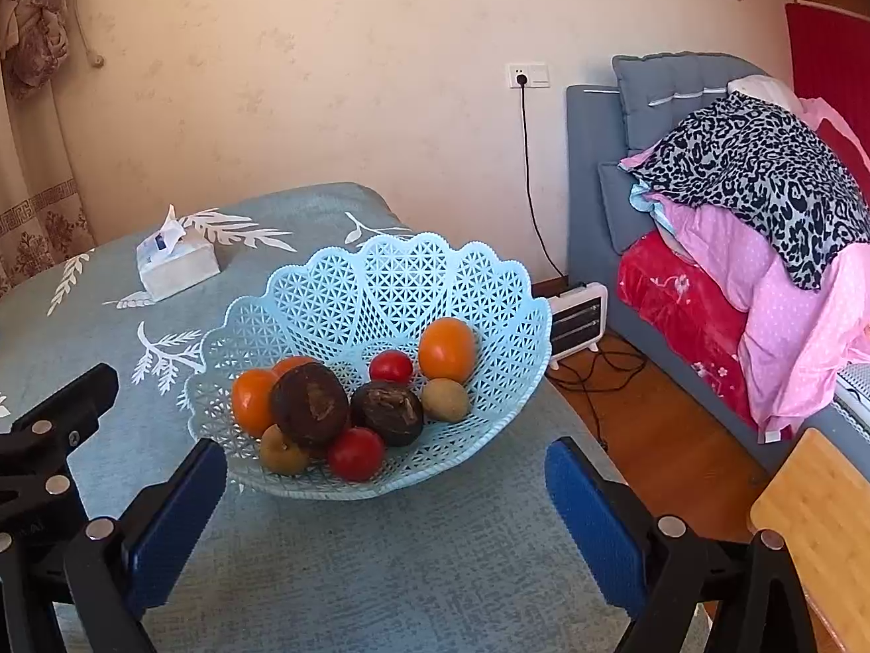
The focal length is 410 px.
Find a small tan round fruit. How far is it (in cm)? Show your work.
Location: (446, 402)
Opposite edges: (421, 400), (469, 400)
Size in the image = 469 − 421 = 48 px
Actual size ≈ 2.6 cm
Depth = focal length × actual size / size in the image = 410 × 2.6 / 48 = 22.2 cm
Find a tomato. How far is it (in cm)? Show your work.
Location: (354, 456)
Opposite edges: (337, 475), (377, 435)
Size in the image = √((377 − 337)² + (475 − 435)²) = 57 px
Actual size ≈ 2.8 cm
Depth = focal length × actual size / size in the image = 410 × 2.8 / 57 = 20.1 cm
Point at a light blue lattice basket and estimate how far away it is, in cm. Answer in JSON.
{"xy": [340, 309], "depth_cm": 31.7}
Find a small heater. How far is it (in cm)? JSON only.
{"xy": [579, 312], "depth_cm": 124.9}
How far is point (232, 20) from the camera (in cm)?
87.7
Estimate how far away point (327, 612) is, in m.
0.150
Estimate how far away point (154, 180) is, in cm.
105.7
